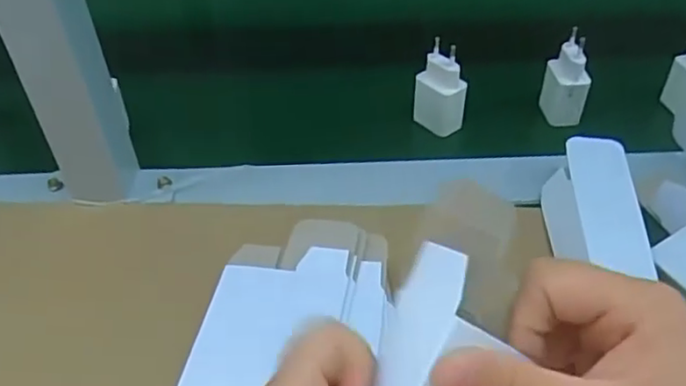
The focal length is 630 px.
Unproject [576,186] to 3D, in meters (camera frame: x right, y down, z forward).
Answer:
(0.159, -0.004, 0.432)

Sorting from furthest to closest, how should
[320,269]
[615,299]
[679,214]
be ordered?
[679,214], [320,269], [615,299]

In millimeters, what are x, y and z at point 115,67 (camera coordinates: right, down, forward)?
(-298, -164, 831)

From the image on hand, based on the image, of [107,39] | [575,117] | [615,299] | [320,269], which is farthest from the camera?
[107,39]

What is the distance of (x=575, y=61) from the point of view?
524 mm

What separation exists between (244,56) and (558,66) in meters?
0.48

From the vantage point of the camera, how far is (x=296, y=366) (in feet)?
0.71

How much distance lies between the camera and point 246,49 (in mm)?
888

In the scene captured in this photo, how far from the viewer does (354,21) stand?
2.917 feet

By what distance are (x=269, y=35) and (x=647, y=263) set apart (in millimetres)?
637

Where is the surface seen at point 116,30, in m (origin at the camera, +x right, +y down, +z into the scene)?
(-0.297, -0.213, 0.830)

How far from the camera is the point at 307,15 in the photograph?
0.89 metres

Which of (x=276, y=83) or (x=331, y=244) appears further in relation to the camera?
(x=276, y=83)

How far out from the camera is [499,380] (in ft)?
0.64

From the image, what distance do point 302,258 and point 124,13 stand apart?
23.33 inches

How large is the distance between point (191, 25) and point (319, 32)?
176mm

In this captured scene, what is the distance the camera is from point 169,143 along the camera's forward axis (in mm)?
855

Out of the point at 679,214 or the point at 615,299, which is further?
the point at 679,214

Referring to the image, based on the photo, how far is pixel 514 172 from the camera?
0.48 meters

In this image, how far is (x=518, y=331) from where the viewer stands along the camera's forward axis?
21.6 centimetres

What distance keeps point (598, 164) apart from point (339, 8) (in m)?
0.53

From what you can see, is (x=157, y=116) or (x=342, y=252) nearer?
(x=342, y=252)

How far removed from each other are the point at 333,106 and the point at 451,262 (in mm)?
704
